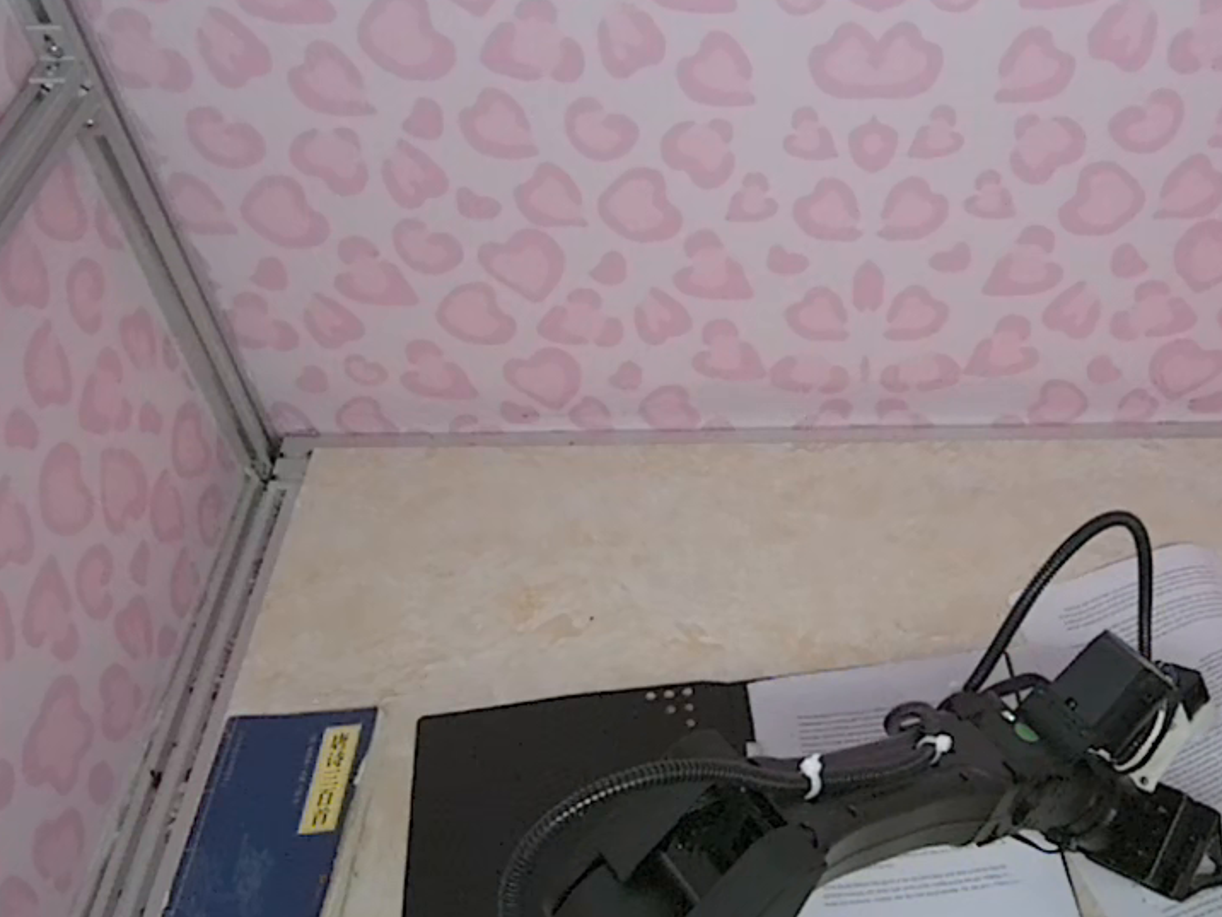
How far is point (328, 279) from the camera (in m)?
1.128
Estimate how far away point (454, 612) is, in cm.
110.8
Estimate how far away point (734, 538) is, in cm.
116.3
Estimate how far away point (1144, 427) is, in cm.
126.4
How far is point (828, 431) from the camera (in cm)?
126.7
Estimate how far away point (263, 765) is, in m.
1.002
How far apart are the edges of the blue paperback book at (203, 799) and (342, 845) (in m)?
0.121
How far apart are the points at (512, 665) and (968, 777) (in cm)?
50.7
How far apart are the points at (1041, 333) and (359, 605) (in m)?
0.661
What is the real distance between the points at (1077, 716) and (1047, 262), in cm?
49.9
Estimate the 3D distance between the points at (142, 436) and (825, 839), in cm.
79.0
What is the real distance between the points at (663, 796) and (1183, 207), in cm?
74.1
